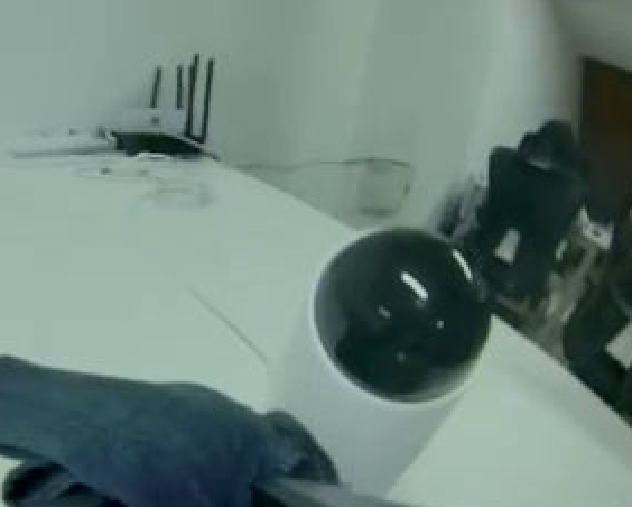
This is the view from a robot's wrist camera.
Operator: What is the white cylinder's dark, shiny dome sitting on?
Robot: The end of the white cylinder
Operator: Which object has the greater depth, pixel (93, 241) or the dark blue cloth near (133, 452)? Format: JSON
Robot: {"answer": "pixel (93, 241)"}
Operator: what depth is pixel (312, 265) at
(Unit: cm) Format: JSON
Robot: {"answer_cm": 35.5}
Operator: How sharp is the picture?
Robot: The picture is rather soft and blurry, especially in the background.
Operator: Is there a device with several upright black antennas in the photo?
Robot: Yes, a device with upright black antennas is at the back of the table.
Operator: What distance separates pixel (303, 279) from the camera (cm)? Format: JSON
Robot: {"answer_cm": 32.3}
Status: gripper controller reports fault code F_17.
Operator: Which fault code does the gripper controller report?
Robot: F_17
